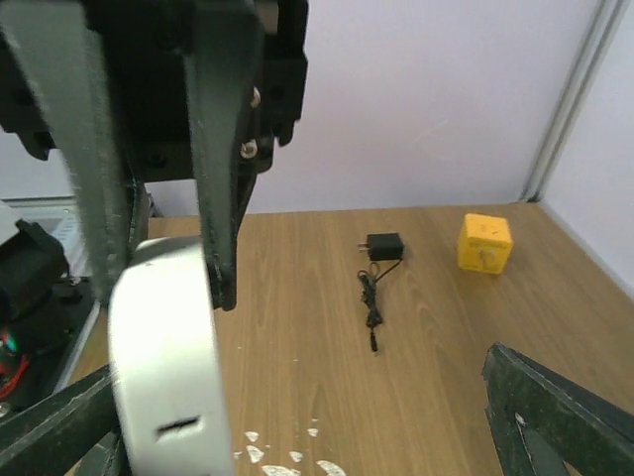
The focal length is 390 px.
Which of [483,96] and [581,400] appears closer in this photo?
[581,400]

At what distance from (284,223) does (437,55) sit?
1.160ft

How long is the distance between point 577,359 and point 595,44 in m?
0.47

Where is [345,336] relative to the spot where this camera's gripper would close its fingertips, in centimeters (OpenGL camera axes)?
(3.1, -8.3, -36.8)

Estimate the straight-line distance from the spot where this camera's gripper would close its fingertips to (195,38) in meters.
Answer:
0.09

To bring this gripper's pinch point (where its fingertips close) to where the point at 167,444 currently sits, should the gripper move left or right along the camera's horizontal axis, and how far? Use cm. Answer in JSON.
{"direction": "left", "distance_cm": 2.7}

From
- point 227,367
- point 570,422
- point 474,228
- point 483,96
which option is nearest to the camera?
point 570,422

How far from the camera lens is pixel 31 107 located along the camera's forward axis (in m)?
0.13

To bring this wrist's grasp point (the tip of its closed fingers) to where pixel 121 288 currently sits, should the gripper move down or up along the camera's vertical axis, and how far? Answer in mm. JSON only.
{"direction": "up", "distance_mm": 24}

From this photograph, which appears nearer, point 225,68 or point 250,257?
point 225,68

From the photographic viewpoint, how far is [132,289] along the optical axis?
7.2 cm

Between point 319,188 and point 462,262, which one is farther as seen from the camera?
point 319,188

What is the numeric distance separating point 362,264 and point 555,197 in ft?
1.36

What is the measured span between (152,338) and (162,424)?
0.02 metres

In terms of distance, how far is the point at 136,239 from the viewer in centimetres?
10.6

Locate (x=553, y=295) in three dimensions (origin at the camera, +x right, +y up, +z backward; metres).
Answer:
(0.320, -0.075, -0.524)

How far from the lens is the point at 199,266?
3.15 inches

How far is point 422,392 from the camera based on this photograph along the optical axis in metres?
0.41

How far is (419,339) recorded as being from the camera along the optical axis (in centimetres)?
46.1

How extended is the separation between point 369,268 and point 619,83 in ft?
1.48

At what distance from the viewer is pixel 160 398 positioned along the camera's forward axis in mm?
65

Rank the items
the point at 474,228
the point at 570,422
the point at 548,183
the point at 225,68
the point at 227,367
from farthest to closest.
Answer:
the point at 548,183 → the point at 474,228 → the point at 227,367 → the point at 225,68 → the point at 570,422

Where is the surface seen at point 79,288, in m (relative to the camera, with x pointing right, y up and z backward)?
(-0.318, -0.064, -0.511)

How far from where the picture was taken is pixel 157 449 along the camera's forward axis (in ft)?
0.22

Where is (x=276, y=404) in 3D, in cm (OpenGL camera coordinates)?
(-4.3, -16.8, -39.5)

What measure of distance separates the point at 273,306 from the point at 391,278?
0.17m

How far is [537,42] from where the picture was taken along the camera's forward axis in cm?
59.0
